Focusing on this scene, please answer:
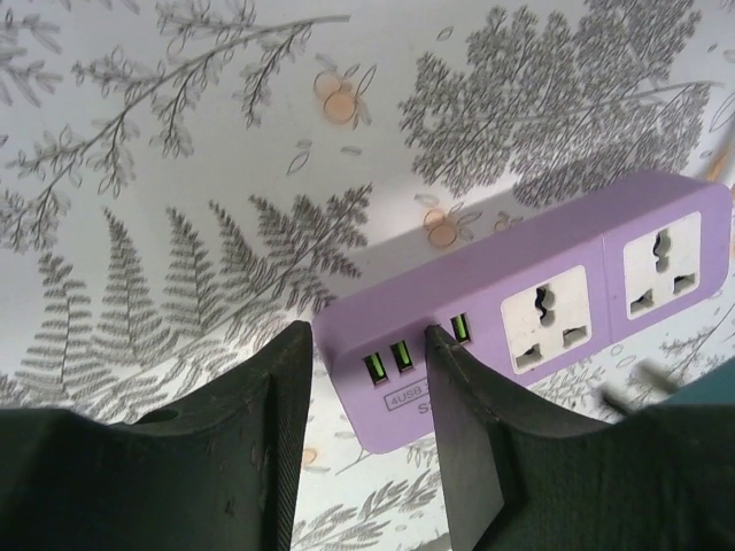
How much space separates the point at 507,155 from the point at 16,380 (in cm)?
18.6

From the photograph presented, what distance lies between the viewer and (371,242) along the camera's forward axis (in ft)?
0.535

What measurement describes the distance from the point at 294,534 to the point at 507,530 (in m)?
0.169

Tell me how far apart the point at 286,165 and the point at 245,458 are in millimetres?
97

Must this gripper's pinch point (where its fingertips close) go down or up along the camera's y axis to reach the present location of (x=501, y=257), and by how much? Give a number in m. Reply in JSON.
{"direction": "up", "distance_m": 0.025}

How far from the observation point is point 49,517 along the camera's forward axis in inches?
1.39

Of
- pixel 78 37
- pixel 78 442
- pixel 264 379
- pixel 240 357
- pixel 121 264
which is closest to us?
pixel 78 442

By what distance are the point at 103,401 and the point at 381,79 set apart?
14.6 cm

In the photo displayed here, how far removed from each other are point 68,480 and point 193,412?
0.040 m

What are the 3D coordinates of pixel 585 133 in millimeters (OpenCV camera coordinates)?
(85, -54, 170)

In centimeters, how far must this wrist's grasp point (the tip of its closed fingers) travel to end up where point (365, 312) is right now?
0.9

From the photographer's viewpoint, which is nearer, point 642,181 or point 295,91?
point 295,91

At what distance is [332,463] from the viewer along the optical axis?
0.645 ft

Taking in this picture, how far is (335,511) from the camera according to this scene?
0.683ft

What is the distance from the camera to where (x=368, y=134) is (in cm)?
14.9

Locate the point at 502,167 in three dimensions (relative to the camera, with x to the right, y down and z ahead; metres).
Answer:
(0.052, -0.041, 0.166)

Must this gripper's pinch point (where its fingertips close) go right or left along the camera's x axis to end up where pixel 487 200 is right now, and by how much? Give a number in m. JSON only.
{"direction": "right", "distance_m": 0.046}

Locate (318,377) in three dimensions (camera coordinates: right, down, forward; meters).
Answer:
(-0.018, 0.040, 0.178)

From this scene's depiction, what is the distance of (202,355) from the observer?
0.161 meters

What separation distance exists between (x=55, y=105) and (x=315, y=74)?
0.073 metres

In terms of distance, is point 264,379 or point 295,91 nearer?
point 264,379

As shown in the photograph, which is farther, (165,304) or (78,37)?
(165,304)

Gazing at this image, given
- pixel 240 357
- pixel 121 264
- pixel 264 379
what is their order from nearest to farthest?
pixel 264 379, pixel 121 264, pixel 240 357

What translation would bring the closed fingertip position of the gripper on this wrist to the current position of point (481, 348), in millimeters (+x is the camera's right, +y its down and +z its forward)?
(39, 6, 5)

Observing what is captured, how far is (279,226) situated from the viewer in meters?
0.152

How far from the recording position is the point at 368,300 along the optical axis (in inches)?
6.41

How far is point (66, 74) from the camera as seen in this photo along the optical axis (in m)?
0.121
